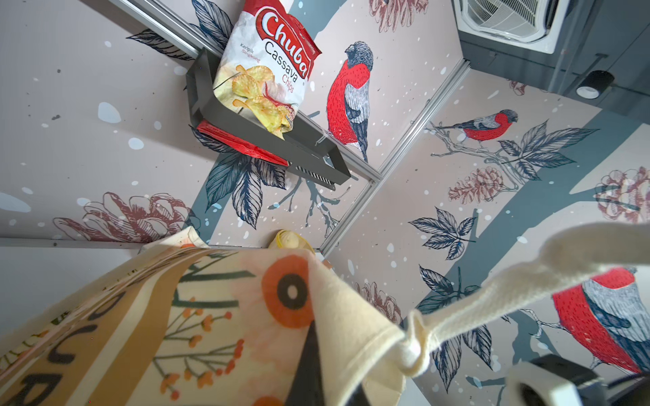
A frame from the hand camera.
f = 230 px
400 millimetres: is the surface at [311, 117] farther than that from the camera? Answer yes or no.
Yes.
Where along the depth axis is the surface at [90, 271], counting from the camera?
407 millimetres.
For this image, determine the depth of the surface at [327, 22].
525 millimetres.
